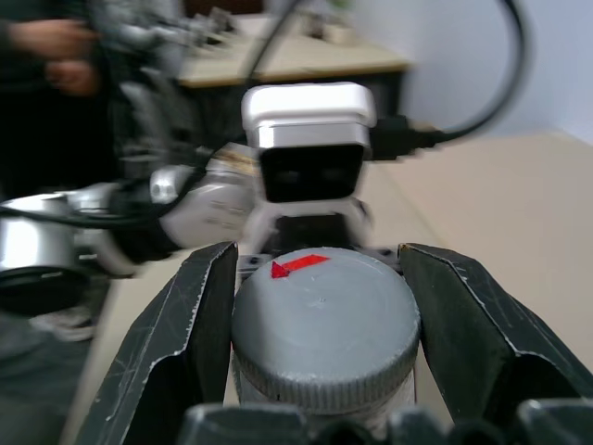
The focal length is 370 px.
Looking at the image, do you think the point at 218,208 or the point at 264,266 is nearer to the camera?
the point at 264,266

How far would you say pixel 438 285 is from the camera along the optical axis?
0.263 ft

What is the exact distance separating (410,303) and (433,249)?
14 millimetres

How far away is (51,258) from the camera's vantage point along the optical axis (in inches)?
9.35

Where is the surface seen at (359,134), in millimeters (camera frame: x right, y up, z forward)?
(25, 32, 133)

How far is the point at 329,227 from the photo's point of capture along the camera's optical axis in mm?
168

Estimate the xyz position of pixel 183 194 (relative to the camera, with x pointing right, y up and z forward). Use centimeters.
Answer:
(-6.5, 1.8, 22.6)

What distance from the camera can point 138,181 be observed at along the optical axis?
265 mm

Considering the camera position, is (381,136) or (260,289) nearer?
(260,289)

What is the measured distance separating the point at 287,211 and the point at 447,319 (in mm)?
104

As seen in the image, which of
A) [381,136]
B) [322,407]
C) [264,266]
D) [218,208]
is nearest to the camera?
[322,407]

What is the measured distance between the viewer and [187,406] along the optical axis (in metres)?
0.063

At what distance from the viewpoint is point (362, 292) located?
3.65 inches

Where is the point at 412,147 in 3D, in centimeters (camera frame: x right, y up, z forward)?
(5.5, 3.4, 16.3)

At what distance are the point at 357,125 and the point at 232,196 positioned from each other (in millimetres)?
114

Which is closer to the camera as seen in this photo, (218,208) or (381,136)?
(381,136)

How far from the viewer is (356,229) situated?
17.2 centimetres

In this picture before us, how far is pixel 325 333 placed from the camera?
0.083 m

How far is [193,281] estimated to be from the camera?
7.2cm

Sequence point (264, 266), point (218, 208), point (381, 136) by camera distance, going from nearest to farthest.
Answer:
1. point (264, 266)
2. point (381, 136)
3. point (218, 208)

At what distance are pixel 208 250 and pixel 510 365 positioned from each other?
6.4cm

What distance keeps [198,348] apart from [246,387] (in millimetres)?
29
